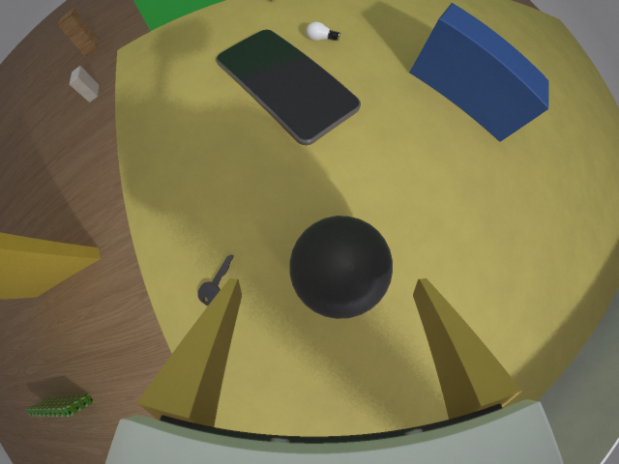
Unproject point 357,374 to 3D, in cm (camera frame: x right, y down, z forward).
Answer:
(3.9, 11.7, 18.6)

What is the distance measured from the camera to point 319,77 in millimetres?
212

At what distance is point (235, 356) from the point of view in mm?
184

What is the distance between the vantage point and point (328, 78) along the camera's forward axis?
21.2 centimetres

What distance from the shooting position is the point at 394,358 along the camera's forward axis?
7.44 inches

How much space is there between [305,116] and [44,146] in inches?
81.61

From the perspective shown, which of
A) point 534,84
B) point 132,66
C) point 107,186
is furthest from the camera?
point 107,186

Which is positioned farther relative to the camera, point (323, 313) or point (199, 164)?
point (199, 164)

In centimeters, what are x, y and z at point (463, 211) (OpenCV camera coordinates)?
(14.3, -1.9, 20.9)

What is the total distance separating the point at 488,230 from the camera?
207 mm

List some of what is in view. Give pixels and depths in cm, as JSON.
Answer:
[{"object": "phone", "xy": [289, 85], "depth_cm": 20.9}, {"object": "bulb", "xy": [321, 32], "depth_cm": 21.1}, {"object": "key", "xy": [213, 286], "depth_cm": 18.8}, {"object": "block", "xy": [482, 73], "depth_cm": 16.8}, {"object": "ball", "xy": [340, 267], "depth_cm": 13.1}]

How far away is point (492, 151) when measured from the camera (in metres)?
0.220

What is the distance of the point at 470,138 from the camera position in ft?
0.722

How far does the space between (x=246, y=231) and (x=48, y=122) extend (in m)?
2.201

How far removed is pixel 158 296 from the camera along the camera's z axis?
0.616ft

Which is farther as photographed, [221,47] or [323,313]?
[221,47]

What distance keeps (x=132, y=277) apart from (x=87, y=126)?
1.017 m

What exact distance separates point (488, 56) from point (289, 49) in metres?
0.192
